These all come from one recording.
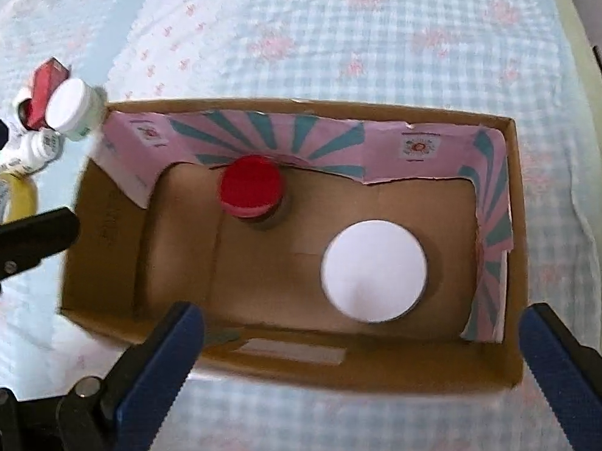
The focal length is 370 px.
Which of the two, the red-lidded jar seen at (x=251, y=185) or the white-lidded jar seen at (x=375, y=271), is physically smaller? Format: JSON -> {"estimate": "red-lidded jar"}
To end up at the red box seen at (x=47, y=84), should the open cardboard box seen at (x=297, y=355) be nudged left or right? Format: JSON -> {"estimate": "left"}
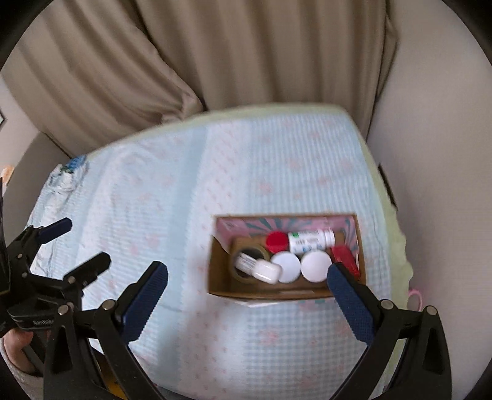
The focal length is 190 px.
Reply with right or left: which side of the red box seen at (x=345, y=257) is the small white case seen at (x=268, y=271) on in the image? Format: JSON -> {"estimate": "left"}
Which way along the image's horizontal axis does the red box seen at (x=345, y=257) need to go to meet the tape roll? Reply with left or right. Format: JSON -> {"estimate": "left"}
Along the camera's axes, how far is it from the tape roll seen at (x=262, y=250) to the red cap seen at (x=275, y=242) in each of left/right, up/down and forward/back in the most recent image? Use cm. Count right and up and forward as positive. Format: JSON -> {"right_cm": 2.9, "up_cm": 1.7, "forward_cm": 0.1}
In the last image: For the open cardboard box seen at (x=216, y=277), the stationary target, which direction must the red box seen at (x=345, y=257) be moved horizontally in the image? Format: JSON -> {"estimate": "left"}
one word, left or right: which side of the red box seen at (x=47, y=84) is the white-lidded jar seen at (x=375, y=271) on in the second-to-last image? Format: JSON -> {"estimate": "right"}
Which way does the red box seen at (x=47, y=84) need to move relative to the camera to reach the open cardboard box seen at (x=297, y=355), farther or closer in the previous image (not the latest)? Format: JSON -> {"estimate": "closer"}
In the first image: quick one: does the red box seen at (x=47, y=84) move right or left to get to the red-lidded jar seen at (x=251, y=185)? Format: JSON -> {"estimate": "right"}
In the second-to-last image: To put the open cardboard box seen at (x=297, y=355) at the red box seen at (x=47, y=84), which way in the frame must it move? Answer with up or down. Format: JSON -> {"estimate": "up"}
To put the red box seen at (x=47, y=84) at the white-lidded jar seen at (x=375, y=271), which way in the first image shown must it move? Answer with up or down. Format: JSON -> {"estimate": "down"}
